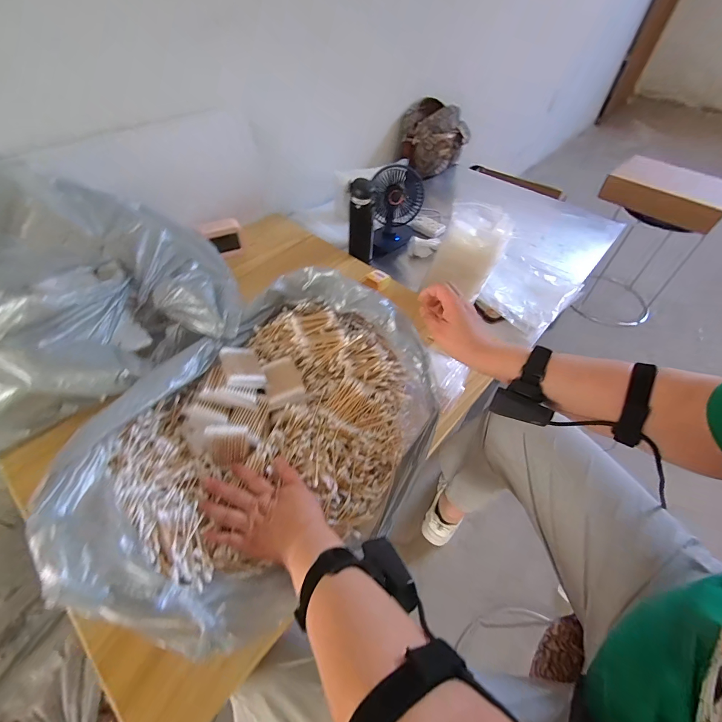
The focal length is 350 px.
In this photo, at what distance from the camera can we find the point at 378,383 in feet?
1.82

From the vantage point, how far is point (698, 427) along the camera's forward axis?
34.2cm

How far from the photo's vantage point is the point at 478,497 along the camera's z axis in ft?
2.47

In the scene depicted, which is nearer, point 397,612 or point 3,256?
point 397,612

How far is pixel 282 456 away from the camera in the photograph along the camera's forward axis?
481mm

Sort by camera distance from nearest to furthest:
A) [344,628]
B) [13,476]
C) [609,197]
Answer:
1. [344,628]
2. [13,476]
3. [609,197]

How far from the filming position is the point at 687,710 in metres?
0.27

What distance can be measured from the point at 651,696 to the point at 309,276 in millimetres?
614

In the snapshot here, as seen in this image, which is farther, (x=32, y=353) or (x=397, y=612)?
(x=32, y=353)

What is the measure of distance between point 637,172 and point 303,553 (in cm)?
172.1

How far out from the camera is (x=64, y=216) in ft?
1.87

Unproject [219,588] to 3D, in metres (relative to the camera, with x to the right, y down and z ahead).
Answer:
(-0.153, 0.246, 0.375)

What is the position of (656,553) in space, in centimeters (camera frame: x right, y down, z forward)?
(36.5, 23.8, 42.7)

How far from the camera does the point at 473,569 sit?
2.966ft

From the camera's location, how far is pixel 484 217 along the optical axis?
0.72m

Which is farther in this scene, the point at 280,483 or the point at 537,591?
the point at 537,591

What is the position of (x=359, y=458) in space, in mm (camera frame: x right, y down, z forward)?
(-2, 140, 496)

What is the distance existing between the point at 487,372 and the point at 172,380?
43.1cm

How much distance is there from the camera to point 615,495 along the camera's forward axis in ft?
1.68

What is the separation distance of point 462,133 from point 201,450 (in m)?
1.37

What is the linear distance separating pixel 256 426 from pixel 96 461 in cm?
18.6

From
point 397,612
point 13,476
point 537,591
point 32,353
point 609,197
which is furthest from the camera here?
point 609,197

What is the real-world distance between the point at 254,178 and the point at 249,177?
2.4cm
